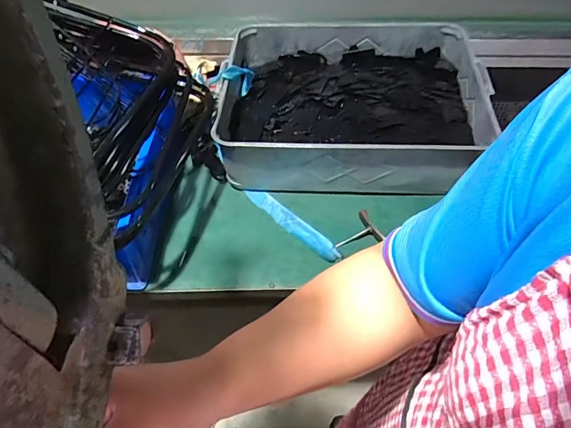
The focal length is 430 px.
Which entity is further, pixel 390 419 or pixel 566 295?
pixel 390 419

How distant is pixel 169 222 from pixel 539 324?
632 mm

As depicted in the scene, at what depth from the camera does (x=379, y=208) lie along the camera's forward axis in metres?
0.79

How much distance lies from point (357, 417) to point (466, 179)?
1.606 ft

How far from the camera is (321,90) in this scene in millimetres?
909

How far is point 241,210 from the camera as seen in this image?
798 mm

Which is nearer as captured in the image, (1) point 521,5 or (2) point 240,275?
(2) point 240,275

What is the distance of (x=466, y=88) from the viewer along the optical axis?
83.7cm

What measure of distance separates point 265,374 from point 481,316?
6.21 inches

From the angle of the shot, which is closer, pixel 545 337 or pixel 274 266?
pixel 545 337

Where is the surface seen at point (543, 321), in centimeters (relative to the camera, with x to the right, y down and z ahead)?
(13.6, 5.7, 22.6)

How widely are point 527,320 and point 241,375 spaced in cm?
19.2

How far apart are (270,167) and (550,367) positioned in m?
0.59

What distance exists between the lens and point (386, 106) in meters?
0.88

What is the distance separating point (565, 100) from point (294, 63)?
781 millimetres

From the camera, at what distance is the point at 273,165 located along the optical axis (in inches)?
29.80

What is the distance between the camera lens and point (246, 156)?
74.4 centimetres

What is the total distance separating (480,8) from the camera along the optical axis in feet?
3.96

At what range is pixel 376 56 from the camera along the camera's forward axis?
0.94 m

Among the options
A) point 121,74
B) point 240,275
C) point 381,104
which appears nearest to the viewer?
point 240,275

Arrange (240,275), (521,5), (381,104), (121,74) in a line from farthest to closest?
1. (521,5)
2. (381,104)
3. (121,74)
4. (240,275)

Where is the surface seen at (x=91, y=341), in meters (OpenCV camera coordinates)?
(-0.089, 0.058, 0.195)

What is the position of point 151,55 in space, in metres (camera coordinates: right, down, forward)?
(-0.235, -0.277, 0.745)
